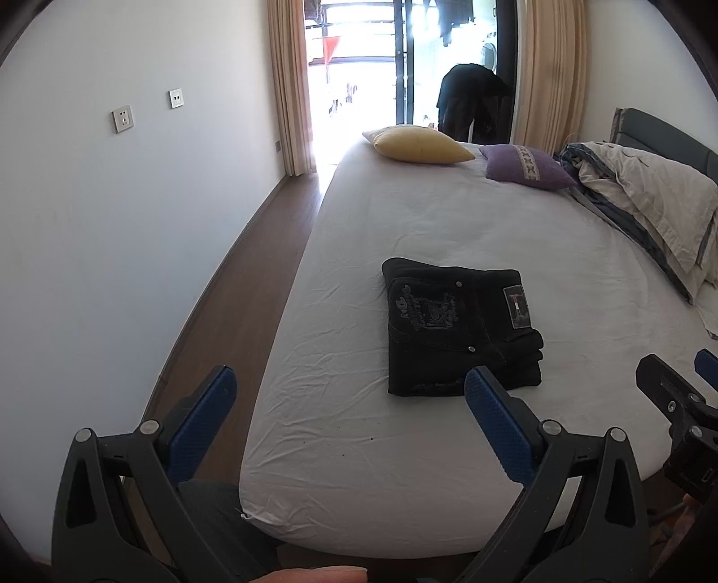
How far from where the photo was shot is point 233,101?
119.5 centimetres

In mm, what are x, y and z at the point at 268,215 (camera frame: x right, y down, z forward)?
(-586, -535, 1852)

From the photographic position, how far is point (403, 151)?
3.017ft

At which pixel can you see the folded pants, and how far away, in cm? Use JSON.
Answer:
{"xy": [458, 328], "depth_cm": 35.3}

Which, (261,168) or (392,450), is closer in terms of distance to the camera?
(392,450)

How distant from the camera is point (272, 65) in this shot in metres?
1.563

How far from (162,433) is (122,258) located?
94.3 cm

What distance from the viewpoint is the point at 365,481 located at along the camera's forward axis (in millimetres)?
250

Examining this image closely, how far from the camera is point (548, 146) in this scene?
2.053 m

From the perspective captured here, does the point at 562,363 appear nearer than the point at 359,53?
Yes

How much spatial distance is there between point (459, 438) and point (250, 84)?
78.54 inches

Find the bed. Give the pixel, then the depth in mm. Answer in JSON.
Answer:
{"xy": [449, 224], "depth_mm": 635}

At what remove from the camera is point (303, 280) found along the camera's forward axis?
0.492 metres

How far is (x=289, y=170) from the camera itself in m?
2.353

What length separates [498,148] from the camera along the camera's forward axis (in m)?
0.979

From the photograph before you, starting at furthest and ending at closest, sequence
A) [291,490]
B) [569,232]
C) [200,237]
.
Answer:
[200,237]
[569,232]
[291,490]

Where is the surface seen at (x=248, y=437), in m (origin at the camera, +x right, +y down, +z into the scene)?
(-0.125, 0.180, 0.289)

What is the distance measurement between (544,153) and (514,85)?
1.938 metres

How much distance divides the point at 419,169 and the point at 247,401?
1.048 metres
